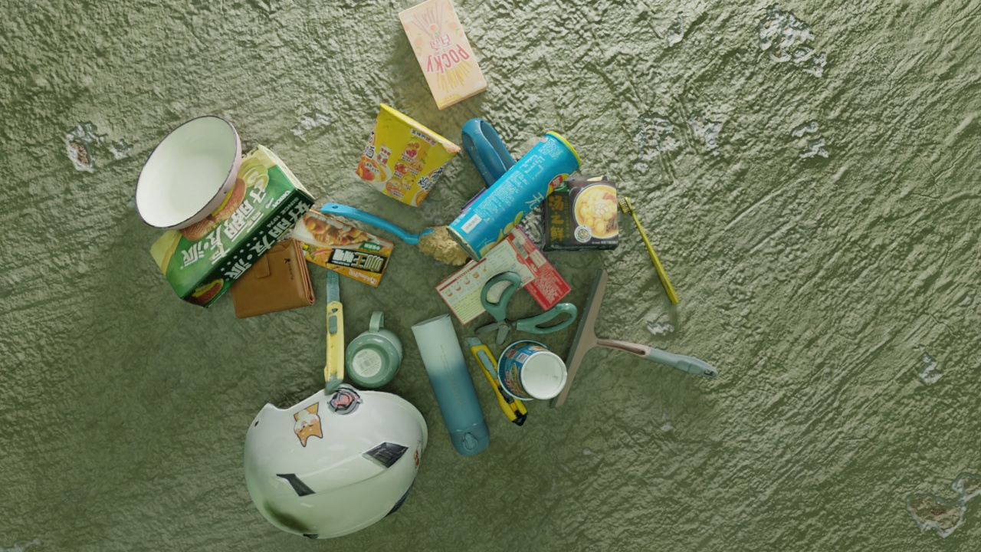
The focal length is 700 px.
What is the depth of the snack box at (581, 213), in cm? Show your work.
Edge pixels: (542, 212), (618, 212)
Physical size parallel to the image plane ≈ 11.8 cm
Apparent size = 618 − 542 = 76 px
Distance = focal length × physical size / apparent size = 700 × 11.8 / 76 = 108.7 cm
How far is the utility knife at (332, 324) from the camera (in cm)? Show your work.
Edge pixels: (331, 270), (331, 393)
Physical size parallel to the image plane ≈ 18.5 cm
Apparent size = 393 − 270 = 123 px
Distance = focal length × physical size / apparent size = 700 × 18.5 / 123 = 105.3 cm
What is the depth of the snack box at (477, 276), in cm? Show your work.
Edge pixels: (449, 308), (534, 245)
Physical size parallel to the image plane ≈ 16.3 cm
Apparent size = √((534 − 449)² + (308 − 245)²) = 106 px
Distance = focal length × physical size / apparent size = 700 × 16.3 / 106 = 107.6 cm
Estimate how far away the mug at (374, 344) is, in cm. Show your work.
Edge pixels: (374, 311), (374, 388)
Physical size parallel to the image plane ≈ 11.8 cm
Apparent size = 388 − 311 = 77 px
Distance = focal length × physical size / apparent size = 700 × 11.8 / 77 = 107.3 cm
